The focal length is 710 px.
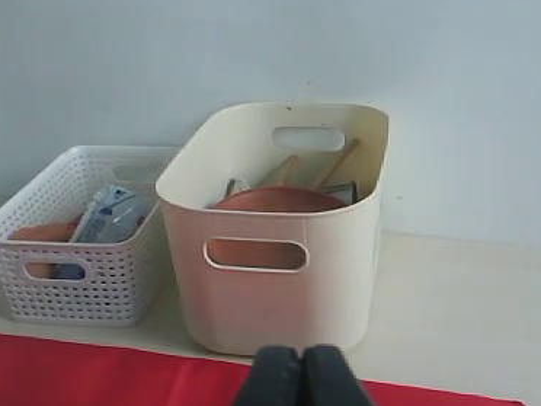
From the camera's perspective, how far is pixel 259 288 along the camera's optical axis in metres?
0.55

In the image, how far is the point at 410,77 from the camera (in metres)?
0.68

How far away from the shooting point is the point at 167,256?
0.69 m

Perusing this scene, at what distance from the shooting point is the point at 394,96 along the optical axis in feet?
2.29

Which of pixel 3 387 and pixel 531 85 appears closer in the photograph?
pixel 3 387

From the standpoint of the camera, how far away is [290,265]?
54.7 centimetres

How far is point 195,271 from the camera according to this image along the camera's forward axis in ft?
1.84

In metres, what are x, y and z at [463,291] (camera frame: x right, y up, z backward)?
(0.178, -0.082, -0.659)

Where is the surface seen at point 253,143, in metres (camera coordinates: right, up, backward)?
(-0.017, 0.062, -0.749)

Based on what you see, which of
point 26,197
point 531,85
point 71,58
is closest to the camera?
point 531,85

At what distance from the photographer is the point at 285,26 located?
69.8cm

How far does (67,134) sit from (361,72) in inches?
14.25

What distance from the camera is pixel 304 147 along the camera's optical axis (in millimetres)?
751

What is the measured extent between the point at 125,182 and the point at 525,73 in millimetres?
442

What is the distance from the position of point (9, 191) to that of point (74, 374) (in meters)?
0.41

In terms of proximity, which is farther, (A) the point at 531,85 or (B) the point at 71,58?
(B) the point at 71,58

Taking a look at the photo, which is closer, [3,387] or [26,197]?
[3,387]

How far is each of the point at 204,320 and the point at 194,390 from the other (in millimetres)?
59

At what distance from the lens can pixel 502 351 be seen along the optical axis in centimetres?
58.0

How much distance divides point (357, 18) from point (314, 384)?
61.0 cm

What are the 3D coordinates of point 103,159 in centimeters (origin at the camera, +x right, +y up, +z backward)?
(-18.6, 4.9, -81.1)

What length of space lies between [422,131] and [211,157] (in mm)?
210

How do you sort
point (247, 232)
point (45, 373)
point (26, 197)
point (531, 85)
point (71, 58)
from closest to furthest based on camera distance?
point (247, 232)
point (45, 373)
point (531, 85)
point (26, 197)
point (71, 58)
